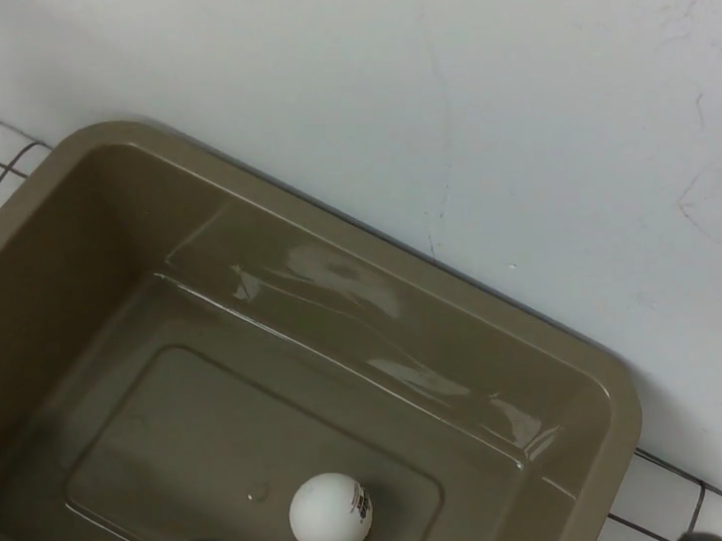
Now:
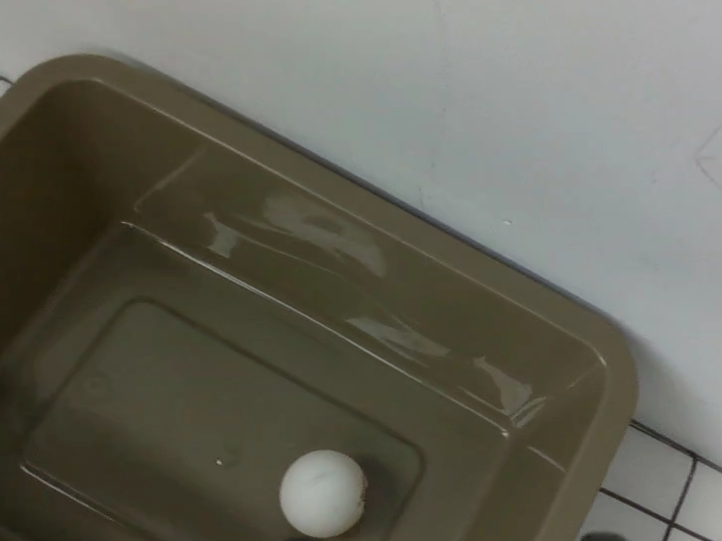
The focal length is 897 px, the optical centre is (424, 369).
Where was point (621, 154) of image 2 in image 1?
[612, 202]
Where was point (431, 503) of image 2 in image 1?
[450, 533]
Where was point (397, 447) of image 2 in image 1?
[416, 479]
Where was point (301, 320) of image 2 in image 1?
[324, 361]
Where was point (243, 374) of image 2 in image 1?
[269, 412]
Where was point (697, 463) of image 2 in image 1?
[705, 490]
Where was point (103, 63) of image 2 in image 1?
[137, 130]
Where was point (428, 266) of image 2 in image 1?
[440, 307]
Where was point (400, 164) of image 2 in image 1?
[411, 215]
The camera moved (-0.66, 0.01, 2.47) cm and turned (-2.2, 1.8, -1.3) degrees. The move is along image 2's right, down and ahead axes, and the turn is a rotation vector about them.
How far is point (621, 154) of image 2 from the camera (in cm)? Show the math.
Same point in image 1: (612, 202)
Lens distortion: small
With the camera's turn undone = (612, 202) rotated by (2.2, -1.8, 1.3) degrees = (588, 171)
Parallax in x = 588 - 621 = -33 px
Pixels from centre = 588 - 424 = 164 px
Depth = (focal length × move right - pixels from centre × move ahead) / parallax = (897 × (-0.66) - 164 × 2.47) / (-33) = (-592.02 - 405.08) / (-33) = -997.1 / (-33) = 30.2 cm
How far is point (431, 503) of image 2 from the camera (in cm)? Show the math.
Same point in image 1: (450, 533)
Lens distortion: small
With the camera's turn undone = (450, 533) rotated by (2.2, -1.8, 1.3) degrees = (418, 498)
Parallax in x = 418 - 431 = -13 px
Pixels from centre = 418 - 424 = -6 px
Depth = (focal length × move right - pixels from centre × move ahead) / parallax = (897 × (-0.66) - (-6) × 2.47) / (-13) = (-592.02 - (-14.82)) / (-13) = -577.2 / (-13) = 44.4 cm
